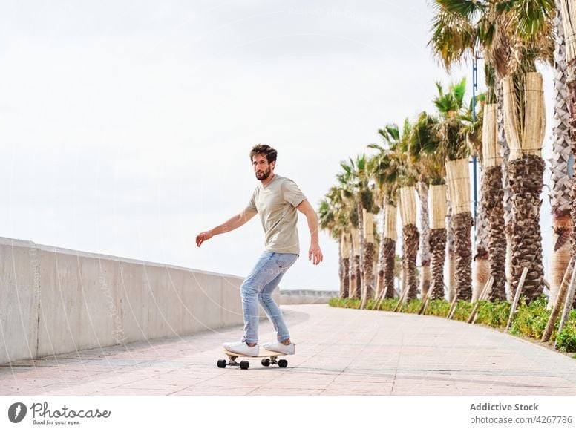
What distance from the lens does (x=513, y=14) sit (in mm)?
14253

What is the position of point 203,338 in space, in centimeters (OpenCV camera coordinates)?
(-139, 199, 1207)

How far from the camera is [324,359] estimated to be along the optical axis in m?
8.03

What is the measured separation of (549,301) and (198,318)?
6316mm

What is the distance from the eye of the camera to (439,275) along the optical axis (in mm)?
29107

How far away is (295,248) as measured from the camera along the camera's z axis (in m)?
6.73

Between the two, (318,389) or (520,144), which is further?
(520,144)

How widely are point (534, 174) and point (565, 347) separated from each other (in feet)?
21.7

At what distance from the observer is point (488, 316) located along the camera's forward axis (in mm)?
16549

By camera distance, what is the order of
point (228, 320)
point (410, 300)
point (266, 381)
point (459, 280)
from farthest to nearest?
point (410, 300), point (459, 280), point (228, 320), point (266, 381)

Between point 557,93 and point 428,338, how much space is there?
4704mm

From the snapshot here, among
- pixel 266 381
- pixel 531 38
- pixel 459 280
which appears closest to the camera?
pixel 266 381

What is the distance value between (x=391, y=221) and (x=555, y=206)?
27.6 m

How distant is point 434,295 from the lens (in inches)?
1157

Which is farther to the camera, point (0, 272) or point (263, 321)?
point (263, 321)

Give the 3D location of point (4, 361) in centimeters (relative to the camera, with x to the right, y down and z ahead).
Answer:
(-271, 140, 709)

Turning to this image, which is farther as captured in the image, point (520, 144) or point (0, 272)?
point (520, 144)

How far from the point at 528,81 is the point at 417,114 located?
12.5 meters

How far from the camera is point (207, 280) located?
14966mm

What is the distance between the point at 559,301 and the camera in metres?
10.1

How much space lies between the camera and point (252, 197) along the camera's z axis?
706 cm

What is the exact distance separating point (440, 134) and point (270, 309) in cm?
2005

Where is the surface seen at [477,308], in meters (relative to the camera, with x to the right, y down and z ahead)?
(4.82, 2.35, 18.80)
